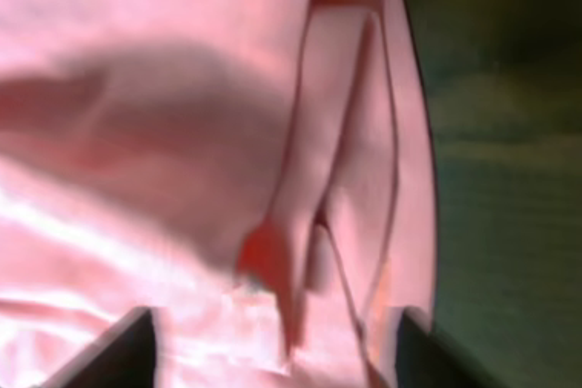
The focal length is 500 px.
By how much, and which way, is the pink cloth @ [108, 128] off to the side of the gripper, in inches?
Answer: left by 2.1
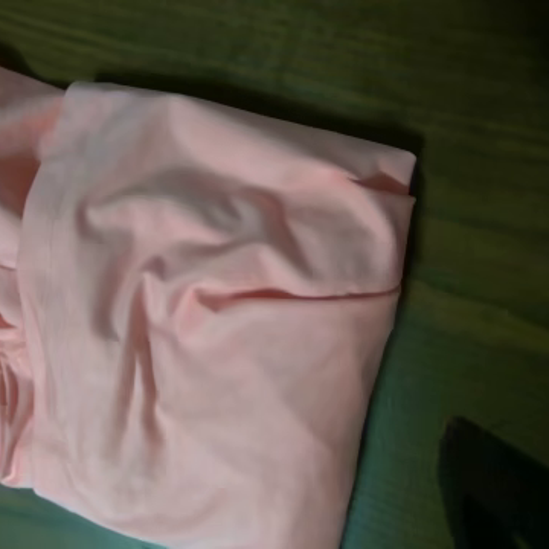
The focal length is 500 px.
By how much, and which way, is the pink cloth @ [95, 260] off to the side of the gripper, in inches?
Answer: left by 2.0
